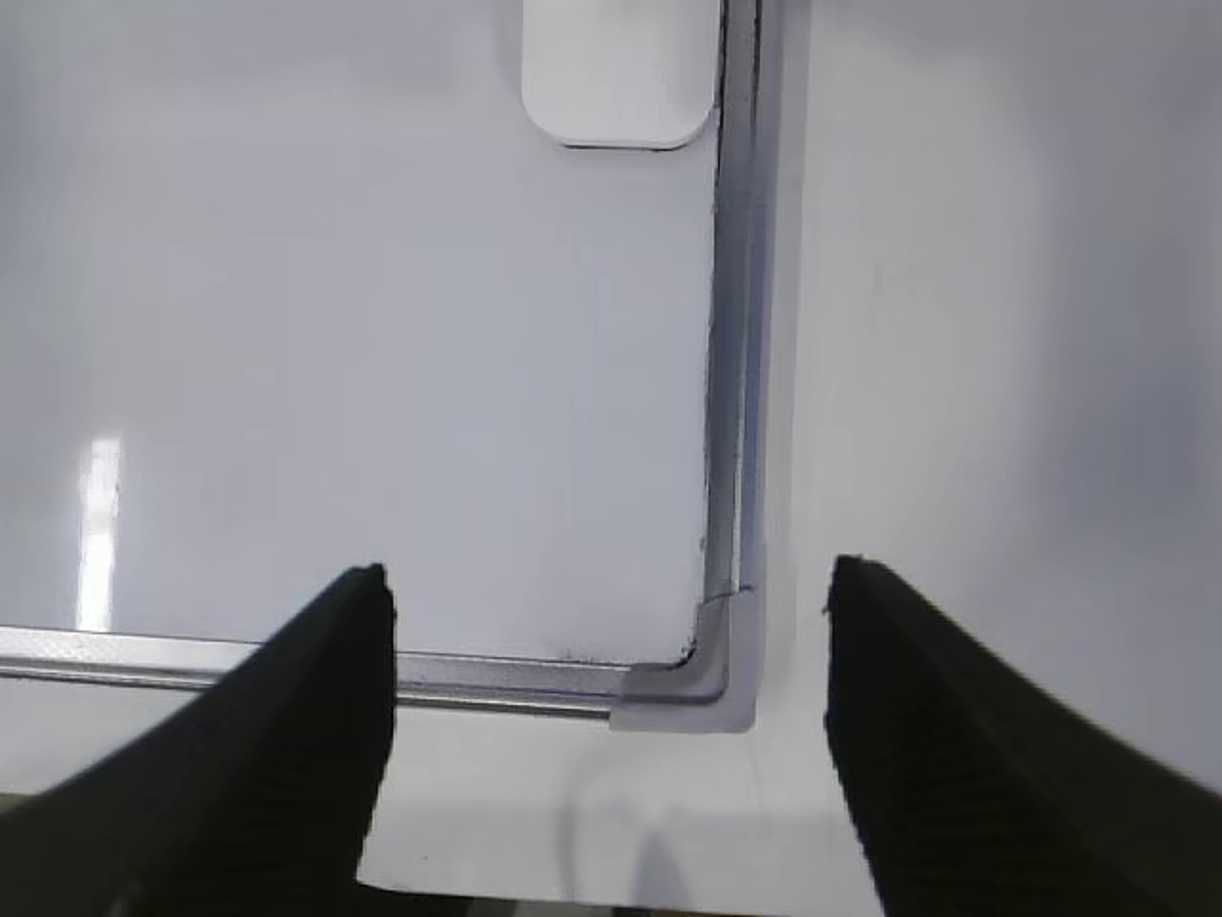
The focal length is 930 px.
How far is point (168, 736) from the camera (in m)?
0.080
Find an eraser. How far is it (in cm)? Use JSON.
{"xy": [623, 77], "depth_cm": 31.5}
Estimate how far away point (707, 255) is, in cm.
32.4
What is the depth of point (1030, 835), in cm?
6.9
